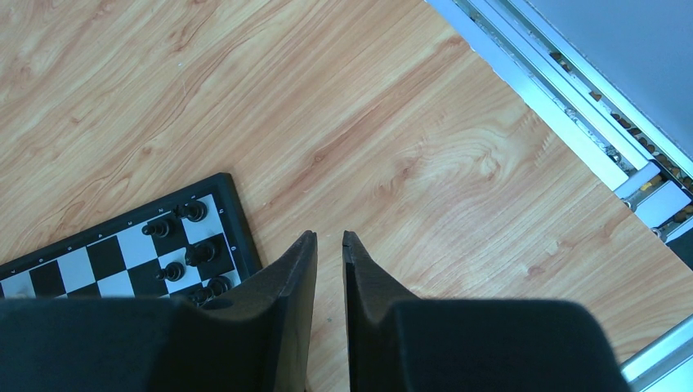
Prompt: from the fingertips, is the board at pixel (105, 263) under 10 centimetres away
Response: No.

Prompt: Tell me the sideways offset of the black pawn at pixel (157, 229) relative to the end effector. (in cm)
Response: 15 centimetres left.

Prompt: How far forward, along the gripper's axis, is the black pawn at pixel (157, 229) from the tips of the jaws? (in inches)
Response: 3 inches.

